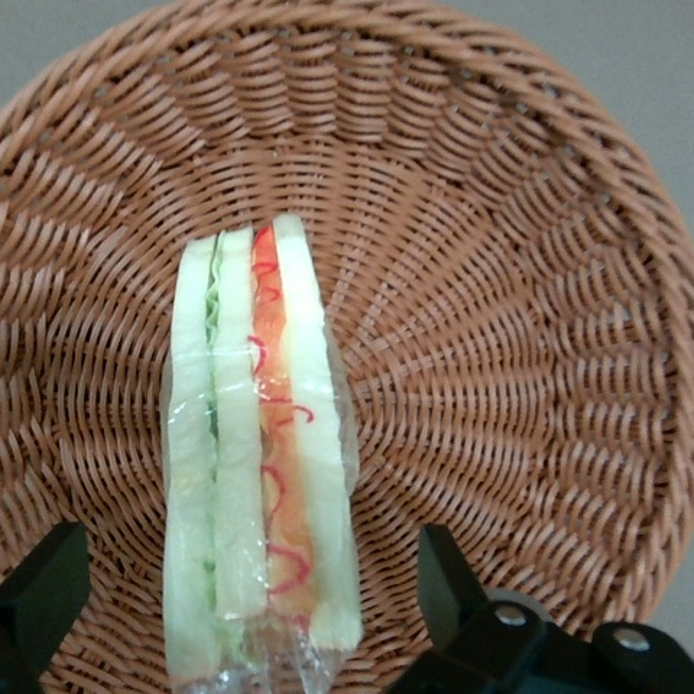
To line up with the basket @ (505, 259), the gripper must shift right.
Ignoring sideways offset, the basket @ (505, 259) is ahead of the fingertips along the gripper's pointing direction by 3.2 inches.
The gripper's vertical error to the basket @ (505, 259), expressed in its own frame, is 3.1 inches up.
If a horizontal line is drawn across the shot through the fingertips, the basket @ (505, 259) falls above it.
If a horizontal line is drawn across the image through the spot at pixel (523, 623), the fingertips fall above it.
